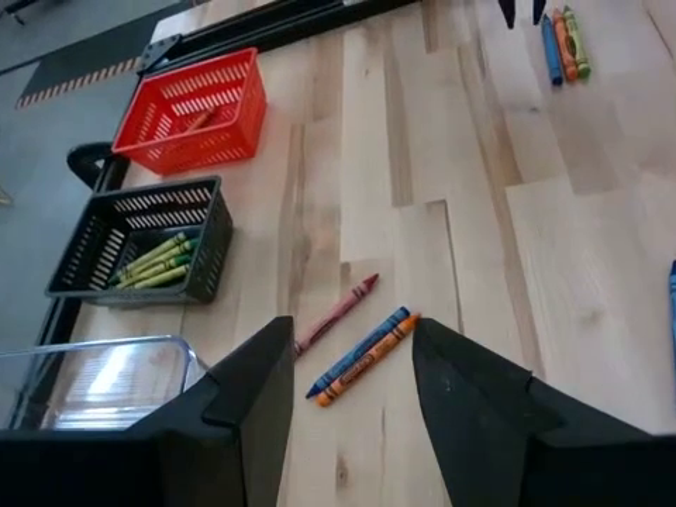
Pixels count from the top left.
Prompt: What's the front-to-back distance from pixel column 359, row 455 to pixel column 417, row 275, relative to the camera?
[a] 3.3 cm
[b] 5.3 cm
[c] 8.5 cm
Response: [b]

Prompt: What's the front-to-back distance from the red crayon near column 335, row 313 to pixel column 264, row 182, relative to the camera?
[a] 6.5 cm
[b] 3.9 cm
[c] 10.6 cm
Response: [c]

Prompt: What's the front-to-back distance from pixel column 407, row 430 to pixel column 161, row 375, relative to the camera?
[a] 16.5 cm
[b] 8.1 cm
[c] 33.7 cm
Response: [b]

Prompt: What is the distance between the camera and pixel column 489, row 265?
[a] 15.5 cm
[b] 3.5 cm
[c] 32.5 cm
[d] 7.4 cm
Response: [c]

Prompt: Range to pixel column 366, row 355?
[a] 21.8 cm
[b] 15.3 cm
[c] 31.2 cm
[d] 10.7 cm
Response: [c]

